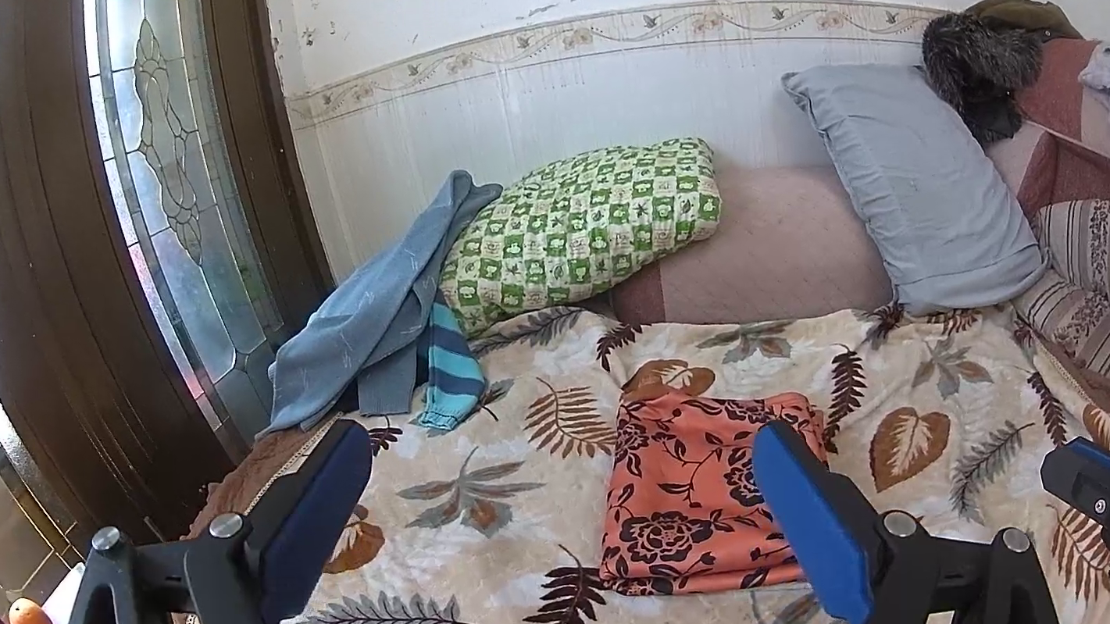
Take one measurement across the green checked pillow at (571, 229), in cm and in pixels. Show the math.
Real span ≈ 49.5 cm
Endpoints: (441, 273), (715, 182)
Span in the image = √((715 - 441)² + (273 - 182)²) = 289 px
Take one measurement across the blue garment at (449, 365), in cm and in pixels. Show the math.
Real span ≈ 8.6 cm
Endpoints: (429, 363), (481, 370)
Span in the image = √((481 - 429)² + (370 - 363)²) = 52 px
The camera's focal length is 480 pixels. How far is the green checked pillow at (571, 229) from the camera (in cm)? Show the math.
Depth = focal length · real span / span in the image = 480 · 49.5 / 289 = 82.2 cm
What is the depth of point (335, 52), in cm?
111.5
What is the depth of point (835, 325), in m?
0.68
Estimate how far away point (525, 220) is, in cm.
84.5
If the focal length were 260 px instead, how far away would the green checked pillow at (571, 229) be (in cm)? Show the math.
Depth = focal length · real span / span in the image = 260 · 49.5 / 289 = 44.5 cm
